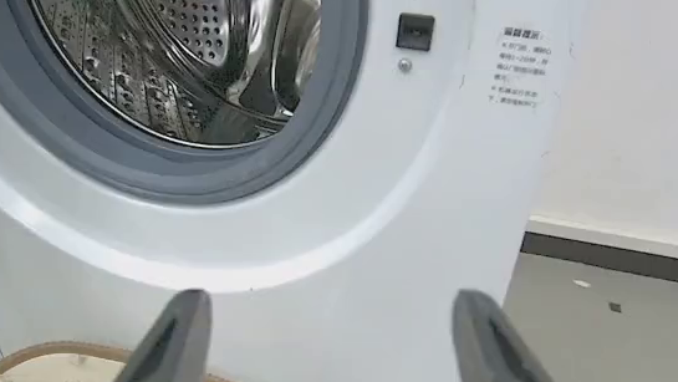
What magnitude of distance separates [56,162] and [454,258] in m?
0.363

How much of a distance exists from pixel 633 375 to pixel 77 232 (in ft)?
2.425

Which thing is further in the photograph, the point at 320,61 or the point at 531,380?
the point at 320,61

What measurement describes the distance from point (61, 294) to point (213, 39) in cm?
43.1

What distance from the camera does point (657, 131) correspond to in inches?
35.29

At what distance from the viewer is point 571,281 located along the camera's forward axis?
1004 millimetres

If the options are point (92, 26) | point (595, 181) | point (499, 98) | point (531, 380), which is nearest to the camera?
point (531, 380)

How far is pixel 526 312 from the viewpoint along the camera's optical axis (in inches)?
36.26

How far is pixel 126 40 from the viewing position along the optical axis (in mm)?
859

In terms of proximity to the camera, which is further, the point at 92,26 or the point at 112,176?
the point at 92,26

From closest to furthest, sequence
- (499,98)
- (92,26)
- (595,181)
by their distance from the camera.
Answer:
(499,98) → (92,26) → (595,181)

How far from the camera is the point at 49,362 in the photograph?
59.4 cm

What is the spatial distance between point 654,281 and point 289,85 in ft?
2.241

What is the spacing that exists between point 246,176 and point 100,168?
0.141 m

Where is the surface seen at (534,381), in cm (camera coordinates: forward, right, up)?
(8.8, 2.9, -2.8)

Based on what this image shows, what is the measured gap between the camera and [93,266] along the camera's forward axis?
573mm

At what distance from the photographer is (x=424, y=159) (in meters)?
0.449

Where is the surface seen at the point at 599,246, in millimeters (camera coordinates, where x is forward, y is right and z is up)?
(1000, 425, -93)

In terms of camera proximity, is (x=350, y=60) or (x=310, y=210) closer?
(x=350, y=60)

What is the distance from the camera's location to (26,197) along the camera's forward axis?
1.889 feet

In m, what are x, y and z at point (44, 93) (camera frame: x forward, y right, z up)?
(0.547, -0.263, 0.086)

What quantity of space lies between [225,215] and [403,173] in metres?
0.163

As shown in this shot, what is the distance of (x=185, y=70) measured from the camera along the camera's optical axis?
900mm
